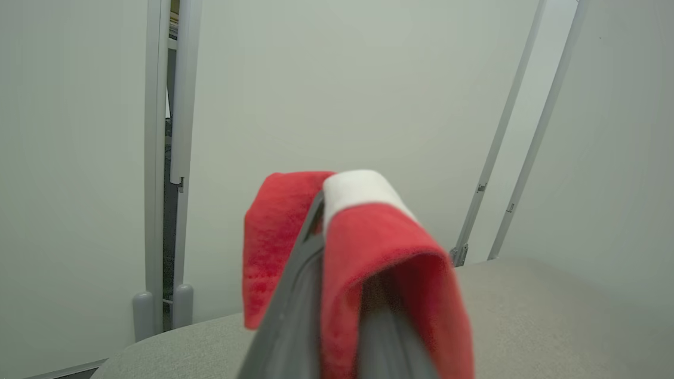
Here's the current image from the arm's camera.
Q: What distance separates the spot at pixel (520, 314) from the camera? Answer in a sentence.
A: It's 58.7 cm away.
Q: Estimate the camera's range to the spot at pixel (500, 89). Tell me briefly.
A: Somewhere near 98.6 cm.
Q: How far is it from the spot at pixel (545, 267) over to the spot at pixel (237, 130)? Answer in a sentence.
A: The distance is about 93.2 cm.
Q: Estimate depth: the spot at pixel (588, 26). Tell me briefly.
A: Roughly 85.1 cm.
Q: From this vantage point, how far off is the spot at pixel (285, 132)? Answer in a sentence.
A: Its depth is about 65.1 cm.
